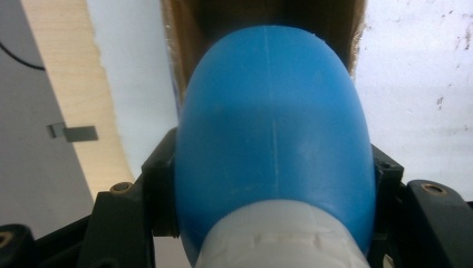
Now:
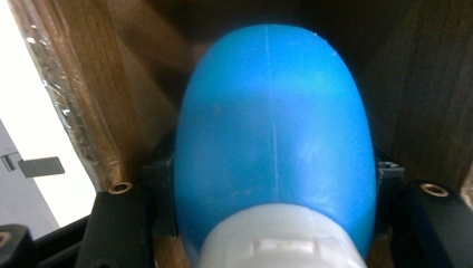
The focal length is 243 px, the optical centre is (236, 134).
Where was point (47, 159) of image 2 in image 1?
[85, 127]
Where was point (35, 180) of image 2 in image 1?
[74, 145]
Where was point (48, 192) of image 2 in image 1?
[83, 155]
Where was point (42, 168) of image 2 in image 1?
[81, 134]
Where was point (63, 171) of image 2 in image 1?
[97, 138]
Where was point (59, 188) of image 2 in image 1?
[92, 152]
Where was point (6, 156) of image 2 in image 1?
[50, 126]
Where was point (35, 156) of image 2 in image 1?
[76, 125]
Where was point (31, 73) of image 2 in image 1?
[84, 57]
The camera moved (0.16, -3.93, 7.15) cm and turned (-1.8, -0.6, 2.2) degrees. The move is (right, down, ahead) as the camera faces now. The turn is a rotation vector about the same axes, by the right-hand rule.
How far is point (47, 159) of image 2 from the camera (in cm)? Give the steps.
Same point in image 1: (85, 127)
Lens distortion: small
With the camera's turn undone = (85, 127) rotated by (1.8, 0.6, -2.2) degrees = (88, 125)
Parallax in x = 88 - 47 = 41 px
Pixels from centre = 88 - 236 = -148 px
Depth = (focal length * move right - pixels from centre * move ahead) / parallax = (243 * 0.16 - (-148) * 7.15) / 41 = (38.88 - (-1058.2)) / 41 = 1097.08 / 41 = 26.8 cm
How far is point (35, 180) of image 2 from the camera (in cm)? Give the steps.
Same point in image 1: (74, 145)
Lens distortion: small
With the camera's turn undone = (74, 145) rotated by (1.8, 0.6, -2.2) degrees = (78, 143)
Parallax in x = 78 - 35 = 43 px
Pixels from centre = 78 - 236 = -158 px
Depth = (focal length * move right - pixels from centre * move ahead) / parallax = (243 * 0.16 - (-158) * 7.15) / 43 = (38.88 - (-1129.7)) / 43 = 1168.58 / 43 = 27.2 cm
